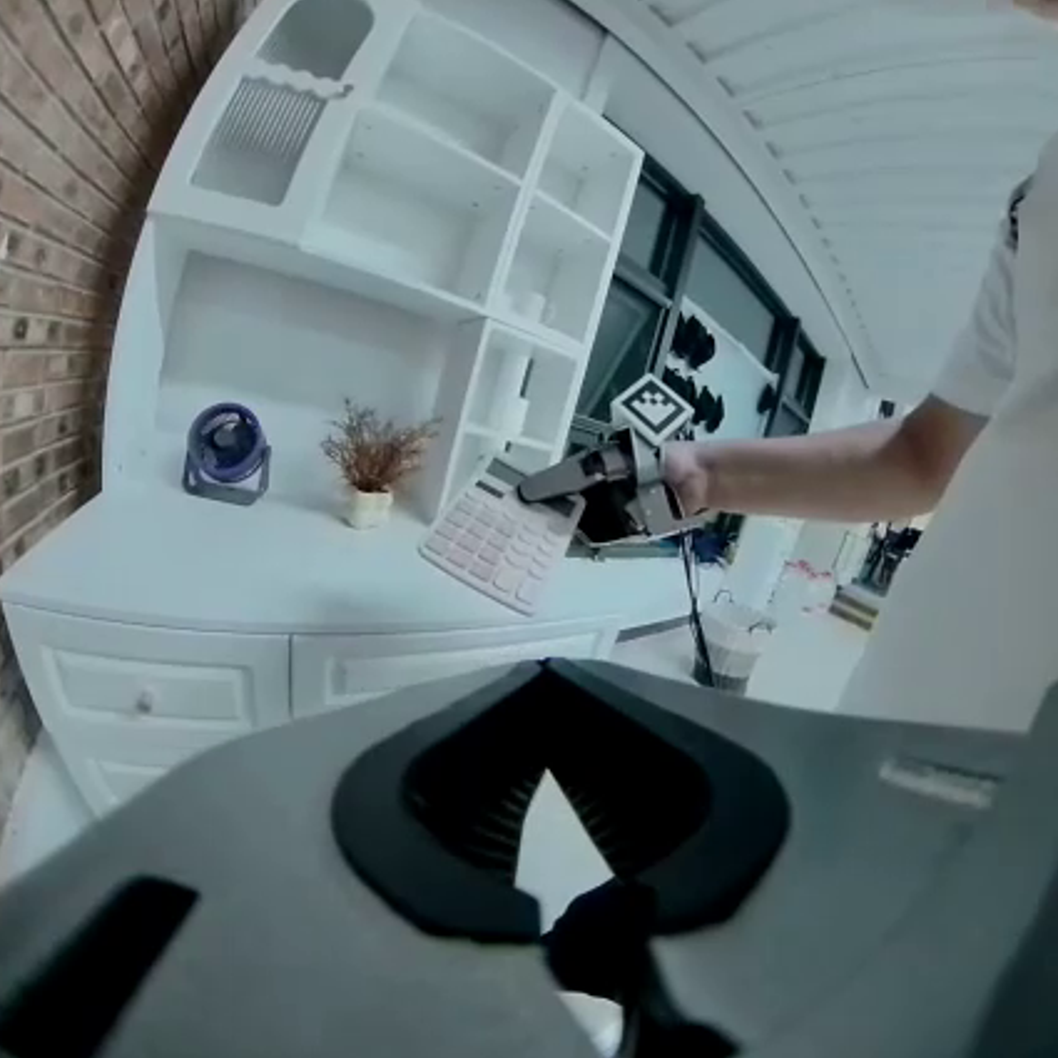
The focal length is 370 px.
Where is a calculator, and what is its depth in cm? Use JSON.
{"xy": [501, 538], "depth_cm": 34.0}
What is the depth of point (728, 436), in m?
2.62
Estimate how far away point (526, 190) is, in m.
0.72
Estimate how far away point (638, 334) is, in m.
1.90
